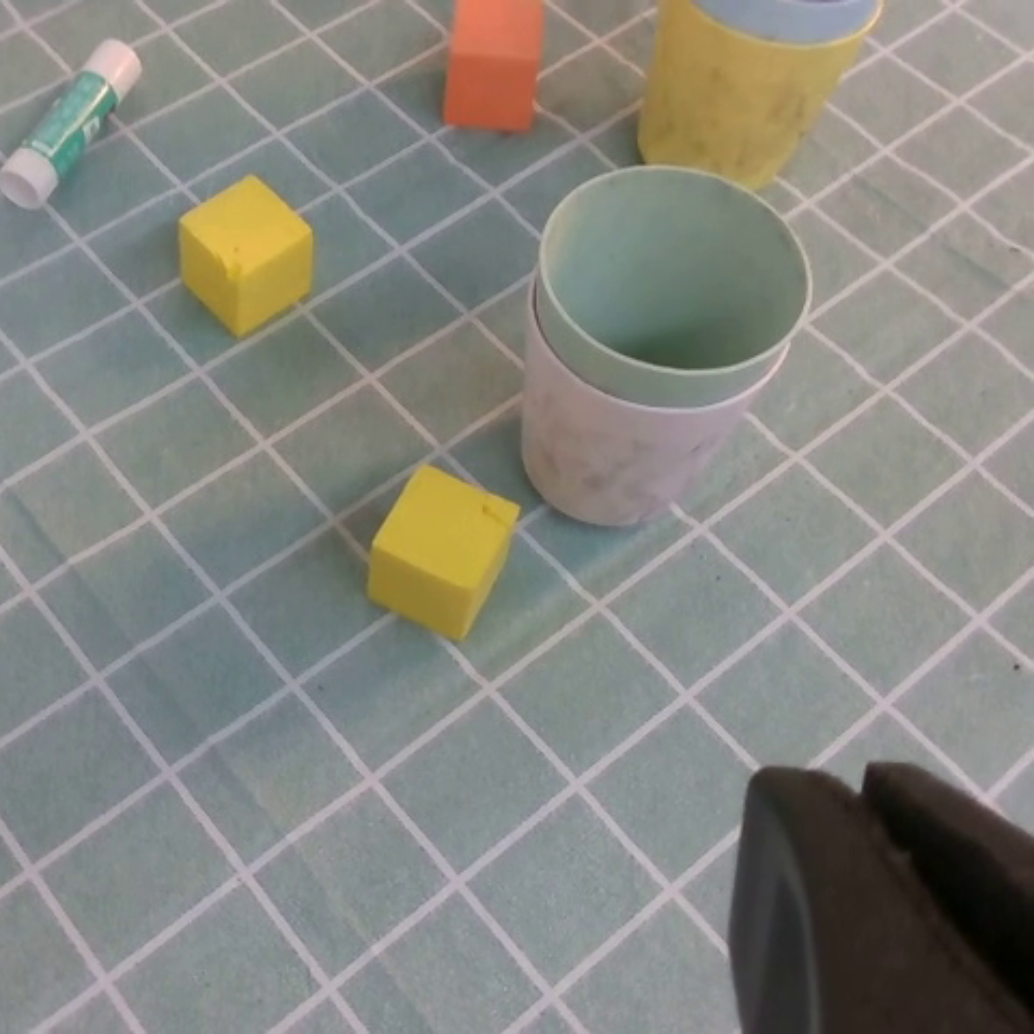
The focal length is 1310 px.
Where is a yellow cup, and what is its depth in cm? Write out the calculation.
Position in the image: (735, 98)
Opposite edges: (650, 68), (827, 98)
Apparent size = √((827 − 650)² + (98 − 68)²) = 180 px
Real size ≈ 6.4 cm
Distance = focal length × real size ÷ apparent size = 1310 × 6.4 ÷ 180 = 46.6 cm
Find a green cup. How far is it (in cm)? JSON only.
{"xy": [673, 278], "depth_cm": 41.7}
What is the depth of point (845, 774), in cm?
40.3
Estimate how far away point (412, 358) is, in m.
0.48
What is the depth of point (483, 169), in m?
0.53
